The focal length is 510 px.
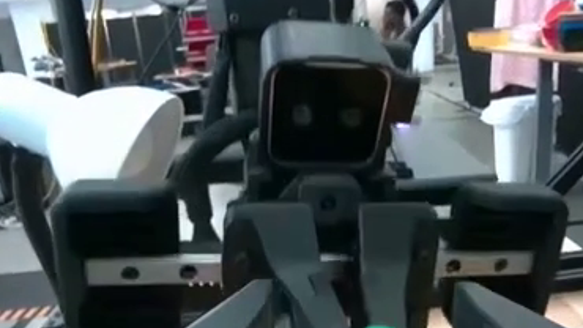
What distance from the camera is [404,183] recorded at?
0.902 meters

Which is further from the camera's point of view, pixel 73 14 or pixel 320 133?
pixel 73 14

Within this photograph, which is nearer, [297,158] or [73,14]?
[297,158]

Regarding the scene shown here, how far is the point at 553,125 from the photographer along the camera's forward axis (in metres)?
3.103

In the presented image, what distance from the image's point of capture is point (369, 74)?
18.2 cm

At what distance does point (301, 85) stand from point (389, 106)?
0.034 metres

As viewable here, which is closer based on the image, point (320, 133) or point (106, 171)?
point (320, 133)

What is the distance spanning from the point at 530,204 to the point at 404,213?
0.171 ft

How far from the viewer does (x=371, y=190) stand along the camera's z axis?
0.664 ft

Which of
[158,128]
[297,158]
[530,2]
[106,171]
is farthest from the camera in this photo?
[530,2]

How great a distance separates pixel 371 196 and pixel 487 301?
0.113m

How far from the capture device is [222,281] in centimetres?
17.1

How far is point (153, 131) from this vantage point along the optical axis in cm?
42.5

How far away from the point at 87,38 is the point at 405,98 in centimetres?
90.8

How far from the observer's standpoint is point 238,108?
253 mm

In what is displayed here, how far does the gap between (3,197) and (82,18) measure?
3.722 meters

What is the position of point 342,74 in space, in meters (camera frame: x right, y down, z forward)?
(0.018, -0.031, 0.181)

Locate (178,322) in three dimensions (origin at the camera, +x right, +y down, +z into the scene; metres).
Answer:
(-0.043, 0.061, 0.194)

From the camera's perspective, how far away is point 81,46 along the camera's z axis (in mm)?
963

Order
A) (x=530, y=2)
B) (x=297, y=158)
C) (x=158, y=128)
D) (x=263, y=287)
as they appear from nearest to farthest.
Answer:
1. (x=263, y=287)
2. (x=297, y=158)
3. (x=158, y=128)
4. (x=530, y=2)

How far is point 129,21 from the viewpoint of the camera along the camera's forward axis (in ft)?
15.864

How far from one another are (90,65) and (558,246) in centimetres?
94.8

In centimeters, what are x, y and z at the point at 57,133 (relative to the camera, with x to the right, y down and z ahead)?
(-18.4, -2.3, 41.6)
